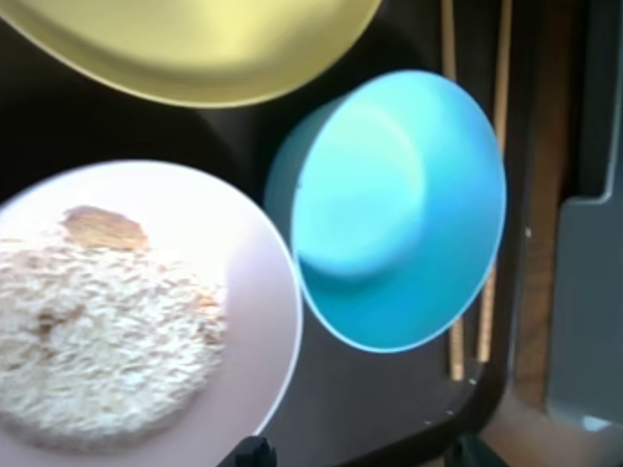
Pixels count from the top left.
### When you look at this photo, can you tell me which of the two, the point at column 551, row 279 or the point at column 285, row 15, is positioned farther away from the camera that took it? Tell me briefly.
The point at column 551, row 279 lies farther out.

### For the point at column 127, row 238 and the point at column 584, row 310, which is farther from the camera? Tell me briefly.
The point at column 584, row 310 is the farther one.

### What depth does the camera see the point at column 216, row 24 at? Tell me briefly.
Close to 24 centimetres.

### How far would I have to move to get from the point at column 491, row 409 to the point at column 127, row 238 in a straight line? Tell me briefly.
Roughly 25 centimetres.

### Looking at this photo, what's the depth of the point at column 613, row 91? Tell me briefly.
Estimated at 35 centimetres.

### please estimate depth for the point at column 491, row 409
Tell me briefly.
Approximately 36 centimetres.

